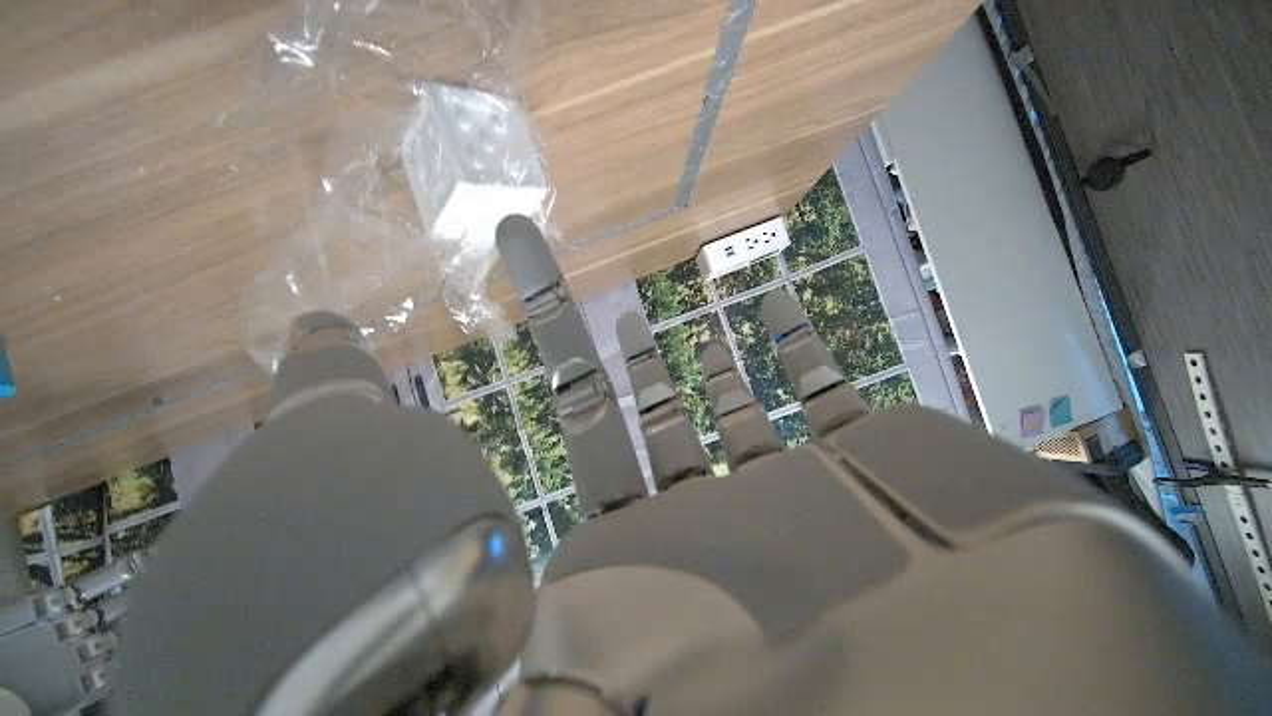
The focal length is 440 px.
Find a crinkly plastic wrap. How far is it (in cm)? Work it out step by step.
Location: (386, 120)
Edges: (274, 185), (546, 172)
Size in pixels = √((546 − 274)² + (185 − 172)²) = 272 px
Actual size ≈ 15.3 cm
Depth = focal length × actual size / size in pixels = 440 × 15.3 / 272 = 24.8 cm
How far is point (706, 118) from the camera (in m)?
0.346
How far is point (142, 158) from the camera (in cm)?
20.0
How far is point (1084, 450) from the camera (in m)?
1.437
